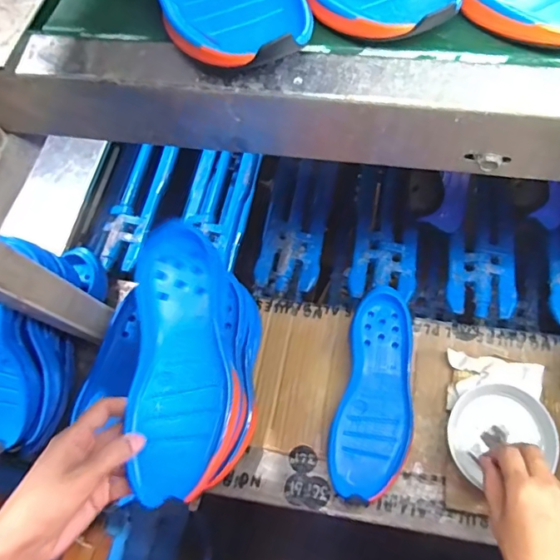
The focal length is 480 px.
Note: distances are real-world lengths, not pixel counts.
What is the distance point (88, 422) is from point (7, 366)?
0.675 ft

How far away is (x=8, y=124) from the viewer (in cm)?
42.8

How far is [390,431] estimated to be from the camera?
22.25 inches

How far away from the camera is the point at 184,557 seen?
45.58 inches

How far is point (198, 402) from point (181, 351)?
0.154 ft

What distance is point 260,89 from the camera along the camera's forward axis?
31.7 centimetres

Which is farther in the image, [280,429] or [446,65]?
[280,429]

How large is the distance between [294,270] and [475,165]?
400 millimetres

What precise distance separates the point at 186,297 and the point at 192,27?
0.239 m

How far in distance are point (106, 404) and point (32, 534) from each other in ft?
0.348

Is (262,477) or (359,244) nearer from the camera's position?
(262,477)

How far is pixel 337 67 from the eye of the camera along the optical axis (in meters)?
0.311

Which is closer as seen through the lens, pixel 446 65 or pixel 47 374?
pixel 446 65

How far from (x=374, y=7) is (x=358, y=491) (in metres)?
0.474

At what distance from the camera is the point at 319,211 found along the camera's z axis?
0.731m

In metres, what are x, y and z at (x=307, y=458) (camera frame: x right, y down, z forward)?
(0.036, 0.209, 0.594)

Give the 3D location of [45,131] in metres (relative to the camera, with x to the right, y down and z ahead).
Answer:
(-0.200, -0.130, 0.432)

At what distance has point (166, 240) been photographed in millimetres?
465

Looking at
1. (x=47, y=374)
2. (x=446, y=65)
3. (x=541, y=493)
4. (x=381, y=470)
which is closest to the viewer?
(x=446, y=65)

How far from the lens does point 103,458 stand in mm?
408

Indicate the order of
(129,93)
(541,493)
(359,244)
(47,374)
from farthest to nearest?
(359,244) > (47,374) > (541,493) > (129,93)

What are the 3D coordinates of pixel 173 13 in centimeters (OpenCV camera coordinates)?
(-7.1, -18.0, 32.1)

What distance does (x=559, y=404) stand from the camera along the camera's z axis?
0.526 m
